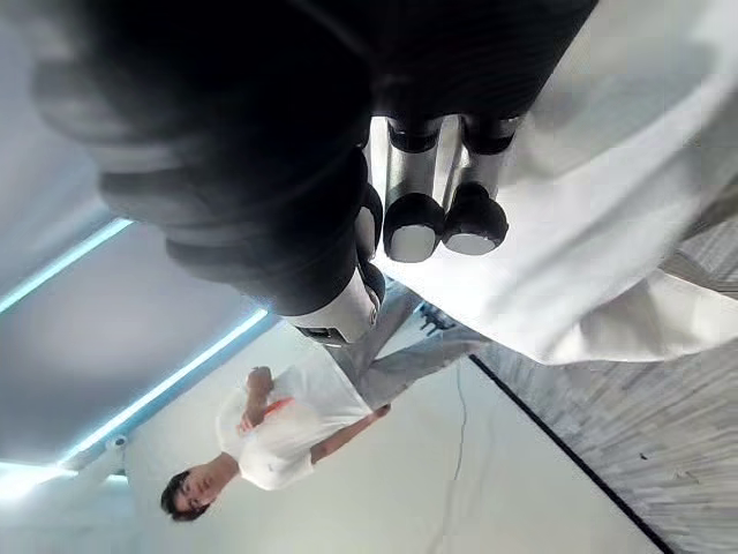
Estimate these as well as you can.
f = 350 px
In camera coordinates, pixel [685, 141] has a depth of 0.155 m.
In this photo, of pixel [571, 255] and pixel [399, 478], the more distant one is pixel [399, 478].
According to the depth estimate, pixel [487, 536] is 1.792 m from the camera.
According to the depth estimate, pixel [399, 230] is 0.119 m from the camera.
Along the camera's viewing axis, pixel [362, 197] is 0.068 m out.
